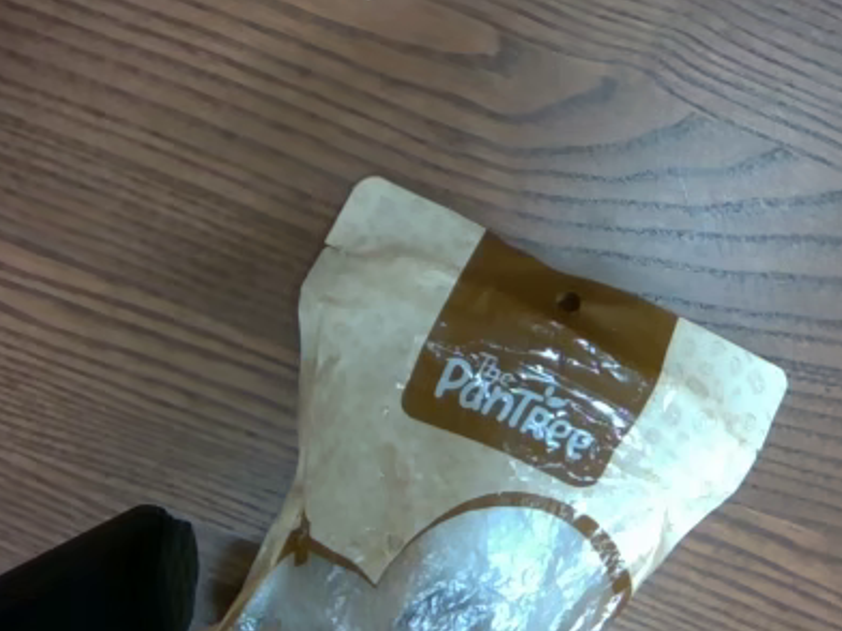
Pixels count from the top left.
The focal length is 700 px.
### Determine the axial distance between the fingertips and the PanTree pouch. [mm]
108 millimeters

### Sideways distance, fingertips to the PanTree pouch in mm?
4 millimeters right

